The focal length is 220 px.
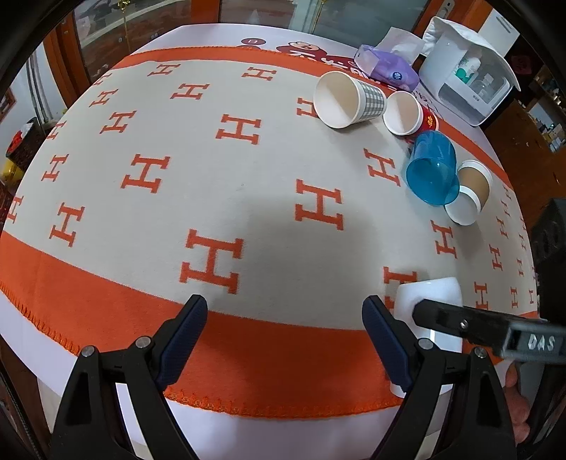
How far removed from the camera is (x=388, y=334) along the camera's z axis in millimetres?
78

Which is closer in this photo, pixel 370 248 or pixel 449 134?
pixel 370 248

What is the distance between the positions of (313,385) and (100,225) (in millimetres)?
228

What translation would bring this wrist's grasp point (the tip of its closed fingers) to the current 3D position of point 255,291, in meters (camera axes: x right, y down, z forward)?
(-0.020, 0.004, 0.027)

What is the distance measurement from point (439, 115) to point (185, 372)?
2.180ft

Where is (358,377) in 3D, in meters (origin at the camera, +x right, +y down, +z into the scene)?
(0.064, 0.113, 0.146)

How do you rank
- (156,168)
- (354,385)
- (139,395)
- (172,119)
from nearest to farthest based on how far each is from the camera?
(139,395) < (354,385) < (156,168) < (172,119)

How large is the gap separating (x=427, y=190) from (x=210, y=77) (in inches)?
13.45

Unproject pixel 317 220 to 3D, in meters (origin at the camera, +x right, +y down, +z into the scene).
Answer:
(0.031, -0.017, 0.189)

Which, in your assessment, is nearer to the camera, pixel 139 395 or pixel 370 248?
pixel 139 395

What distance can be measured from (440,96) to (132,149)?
0.73 m

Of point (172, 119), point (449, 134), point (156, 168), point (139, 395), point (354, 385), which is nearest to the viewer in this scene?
point (139, 395)

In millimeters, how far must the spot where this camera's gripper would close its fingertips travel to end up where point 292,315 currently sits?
35

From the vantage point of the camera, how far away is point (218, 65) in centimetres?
26.2

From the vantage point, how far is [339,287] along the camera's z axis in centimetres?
17.1

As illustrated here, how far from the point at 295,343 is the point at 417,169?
23.8 cm

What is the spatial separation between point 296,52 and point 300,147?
0.32 meters

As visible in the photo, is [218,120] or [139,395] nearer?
[139,395]

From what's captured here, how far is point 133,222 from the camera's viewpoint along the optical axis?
0.16 metres

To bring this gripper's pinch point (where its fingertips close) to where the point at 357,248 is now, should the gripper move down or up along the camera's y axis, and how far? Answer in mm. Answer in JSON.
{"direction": "up", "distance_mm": 27}

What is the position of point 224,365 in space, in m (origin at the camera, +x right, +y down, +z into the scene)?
(-0.042, 0.090, 0.134)

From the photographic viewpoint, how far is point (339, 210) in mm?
197

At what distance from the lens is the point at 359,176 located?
0.22m

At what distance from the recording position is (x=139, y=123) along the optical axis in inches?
7.66

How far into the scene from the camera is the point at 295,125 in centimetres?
22.8

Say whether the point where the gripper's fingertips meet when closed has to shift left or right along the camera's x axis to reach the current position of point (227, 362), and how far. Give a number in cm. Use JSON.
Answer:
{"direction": "left", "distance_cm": 3.9}

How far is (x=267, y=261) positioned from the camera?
16.8 cm
